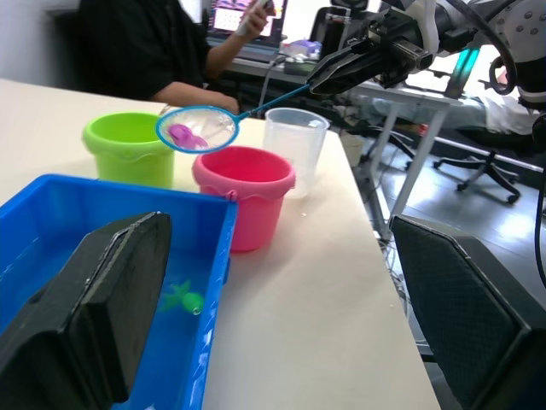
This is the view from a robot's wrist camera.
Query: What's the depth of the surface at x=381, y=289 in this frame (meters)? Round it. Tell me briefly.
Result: Around 0.36 m.
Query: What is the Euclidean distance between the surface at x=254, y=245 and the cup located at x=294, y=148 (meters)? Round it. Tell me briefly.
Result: Best guess: 0.14 m.
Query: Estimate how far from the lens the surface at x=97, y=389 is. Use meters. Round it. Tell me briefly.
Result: Roughly 0.06 m.
